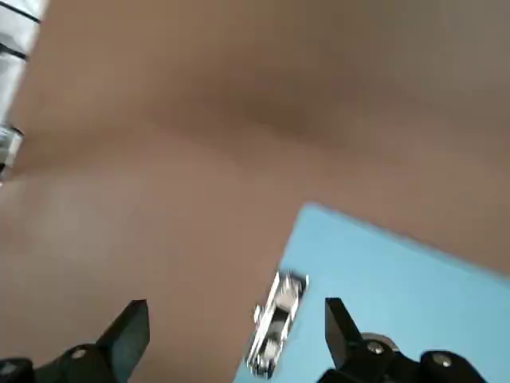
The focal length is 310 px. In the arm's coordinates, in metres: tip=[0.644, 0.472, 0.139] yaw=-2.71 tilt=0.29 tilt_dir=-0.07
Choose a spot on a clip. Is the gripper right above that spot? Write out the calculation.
Clip: pixel (274, 319)
Where the gripper would land: (283, 256)
Offset right in the picture ≈ -0.008 m
Offset up in the picture ≈ -0.058 m
Picture right, in the arm's axes = (cos(yaw), sin(yaw)) = (cos(-2.71), sin(-2.71)) = (-0.908, -0.418)
Picture up, in the arm's axes = (-sin(yaw), cos(yaw)) = (0.418, -0.908)
Move = offset right × picture right + offset up × picture up = -0.008 × (-0.908, -0.418) + (-0.058) × (0.418, -0.908) = (-0.017, 0.056) m
Goal = tip + move = (0.644, 0.472) + (-0.017, 0.056) = (0.627, 0.528) m
Length of the move = √((-0.017)² + 0.056²) = 0.059 m
Lined up (within 0.02 m)? 0.059 ≥ 0.02, so no
